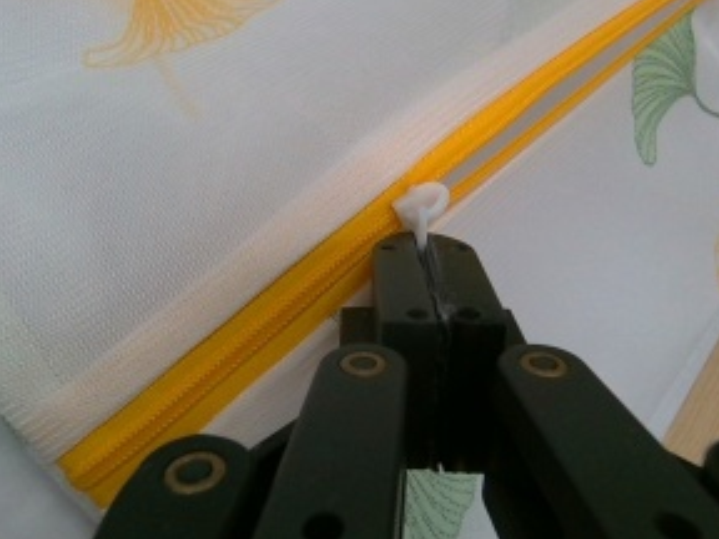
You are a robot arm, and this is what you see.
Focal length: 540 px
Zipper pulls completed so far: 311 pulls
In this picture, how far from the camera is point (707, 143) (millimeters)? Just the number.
201

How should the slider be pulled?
Gently, along the zipper track

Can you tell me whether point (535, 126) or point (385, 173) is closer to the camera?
point (385, 173)

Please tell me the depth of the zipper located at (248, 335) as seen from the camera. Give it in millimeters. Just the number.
102

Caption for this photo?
Gripper grasping a zipper pull

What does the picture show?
A black gripper holds the white pull of a partly open yellow zipper on white fabric printed with yellow and green leaf shapes.

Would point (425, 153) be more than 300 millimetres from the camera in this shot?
no

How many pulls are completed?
311 pulls

